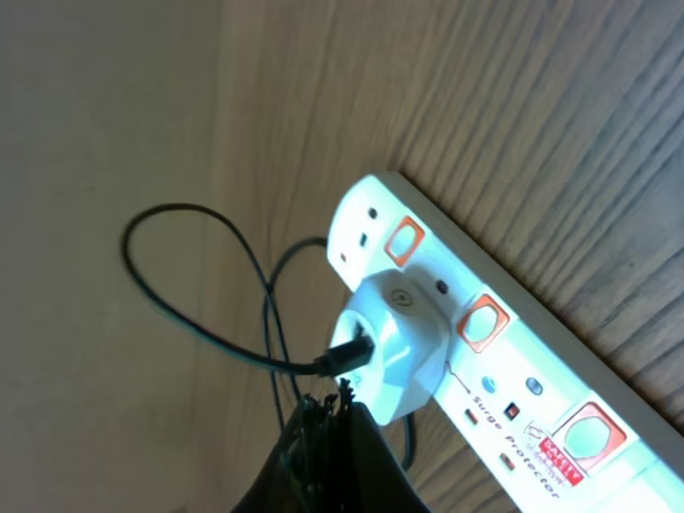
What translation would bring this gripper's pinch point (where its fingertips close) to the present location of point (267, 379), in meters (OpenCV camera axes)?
(-0.078, 0.095, 0.391)

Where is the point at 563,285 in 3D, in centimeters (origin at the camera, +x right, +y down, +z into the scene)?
(8.9, 1.2, 18.5)

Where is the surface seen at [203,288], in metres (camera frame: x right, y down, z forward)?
(-0.186, 0.043, 0.619)

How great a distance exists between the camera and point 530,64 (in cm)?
18.0

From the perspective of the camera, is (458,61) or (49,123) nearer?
(458,61)

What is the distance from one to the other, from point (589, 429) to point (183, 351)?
653mm

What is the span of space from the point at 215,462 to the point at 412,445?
0.570 meters

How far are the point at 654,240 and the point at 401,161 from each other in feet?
0.427

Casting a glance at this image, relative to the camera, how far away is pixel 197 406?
0.790m

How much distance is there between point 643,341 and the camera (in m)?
0.163

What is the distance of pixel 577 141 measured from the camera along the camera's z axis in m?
0.169

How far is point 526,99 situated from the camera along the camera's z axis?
0.183m

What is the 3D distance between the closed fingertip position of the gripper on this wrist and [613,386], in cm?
12.2

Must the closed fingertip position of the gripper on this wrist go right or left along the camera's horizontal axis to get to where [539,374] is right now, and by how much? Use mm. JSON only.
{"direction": "right", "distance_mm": 75}

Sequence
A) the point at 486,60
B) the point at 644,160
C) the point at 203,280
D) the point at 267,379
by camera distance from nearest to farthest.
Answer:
1. the point at 644,160
2. the point at 486,60
3. the point at 267,379
4. the point at 203,280

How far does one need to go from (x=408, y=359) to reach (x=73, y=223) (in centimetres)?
42.4

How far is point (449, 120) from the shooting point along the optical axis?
0.218m

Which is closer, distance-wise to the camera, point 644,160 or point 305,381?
point 644,160

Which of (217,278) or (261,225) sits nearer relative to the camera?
(261,225)

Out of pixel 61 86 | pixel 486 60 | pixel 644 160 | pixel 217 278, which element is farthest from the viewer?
pixel 217 278

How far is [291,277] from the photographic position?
394 millimetres

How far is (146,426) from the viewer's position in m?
0.811

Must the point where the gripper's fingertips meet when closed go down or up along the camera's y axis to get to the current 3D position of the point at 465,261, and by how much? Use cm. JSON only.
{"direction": "up", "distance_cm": 3.2}

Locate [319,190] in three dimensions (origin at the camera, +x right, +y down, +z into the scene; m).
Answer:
(-0.016, -0.047, 0.329)

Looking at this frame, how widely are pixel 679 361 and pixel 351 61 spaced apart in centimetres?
22.0

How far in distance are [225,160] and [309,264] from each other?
17.5 centimetres

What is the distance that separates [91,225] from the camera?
487mm
